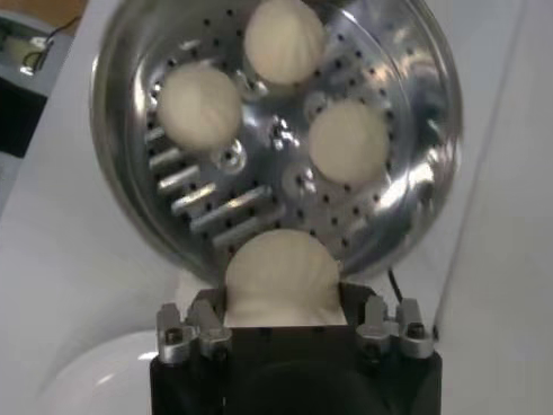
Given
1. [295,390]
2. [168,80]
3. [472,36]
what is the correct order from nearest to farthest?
[295,390] → [168,80] → [472,36]

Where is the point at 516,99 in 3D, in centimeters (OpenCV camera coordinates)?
(36.6, -16.4, 56.6)

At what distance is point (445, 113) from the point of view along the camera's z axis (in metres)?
0.311

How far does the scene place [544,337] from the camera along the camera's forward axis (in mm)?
538

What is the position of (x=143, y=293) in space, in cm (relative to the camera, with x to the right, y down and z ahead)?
(-17.1, 11.1, 47.7)

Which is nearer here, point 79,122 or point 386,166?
point 386,166

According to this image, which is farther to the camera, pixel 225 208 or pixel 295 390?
pixel 225 208

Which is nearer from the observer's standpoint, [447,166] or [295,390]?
[295,390]

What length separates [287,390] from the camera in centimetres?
11.8

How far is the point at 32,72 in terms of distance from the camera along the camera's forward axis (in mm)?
1014

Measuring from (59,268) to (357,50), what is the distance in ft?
1.426

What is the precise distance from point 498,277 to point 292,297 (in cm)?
44.9

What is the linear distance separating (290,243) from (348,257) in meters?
0.108

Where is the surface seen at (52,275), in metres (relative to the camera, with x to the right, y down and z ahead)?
(-0.280, 0.085, 0.463)

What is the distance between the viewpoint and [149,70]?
0.344 meters

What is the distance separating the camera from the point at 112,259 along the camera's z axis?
0.475m

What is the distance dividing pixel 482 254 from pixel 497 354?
0.470 feet

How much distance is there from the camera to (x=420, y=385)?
0.129 meters

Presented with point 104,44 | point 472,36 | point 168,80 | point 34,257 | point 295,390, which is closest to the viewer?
point 295,390

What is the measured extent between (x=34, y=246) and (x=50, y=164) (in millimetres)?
105

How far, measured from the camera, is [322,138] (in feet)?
1.074

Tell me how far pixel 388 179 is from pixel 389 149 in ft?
0.094

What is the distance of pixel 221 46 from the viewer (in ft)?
1.186
